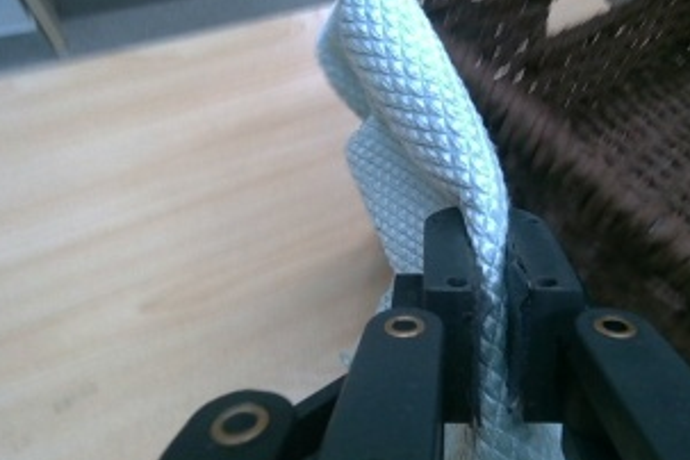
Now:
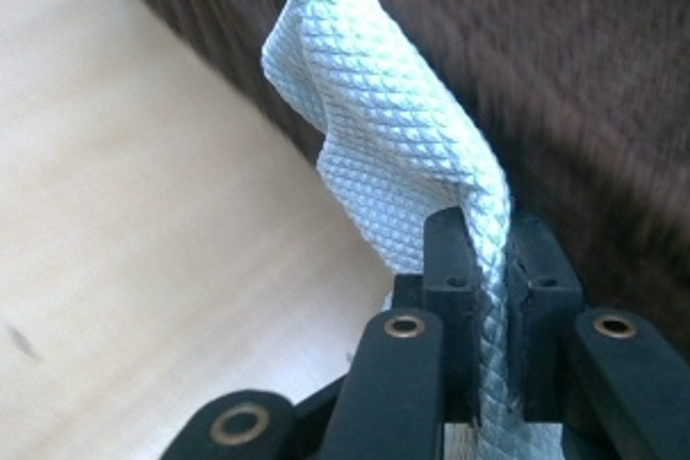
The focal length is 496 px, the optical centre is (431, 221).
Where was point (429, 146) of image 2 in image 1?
moved
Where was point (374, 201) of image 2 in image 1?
moved
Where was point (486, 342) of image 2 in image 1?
moved
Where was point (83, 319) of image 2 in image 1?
out of view
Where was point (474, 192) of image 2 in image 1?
moved
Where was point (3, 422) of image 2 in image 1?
out of view
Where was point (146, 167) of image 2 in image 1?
hidden
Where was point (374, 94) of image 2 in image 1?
moved
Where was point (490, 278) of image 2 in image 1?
moved
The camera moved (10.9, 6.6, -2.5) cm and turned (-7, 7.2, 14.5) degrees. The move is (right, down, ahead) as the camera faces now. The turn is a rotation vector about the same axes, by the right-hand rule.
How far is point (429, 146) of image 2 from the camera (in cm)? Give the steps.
Same point in image 1: it moved, so can't triangulate
Depth by eye ≈ 9.9 cm
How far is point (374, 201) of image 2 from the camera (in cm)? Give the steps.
Same point in image 1: it moved, so can't triangulate
Depth by eye ≈ 13.2 cm
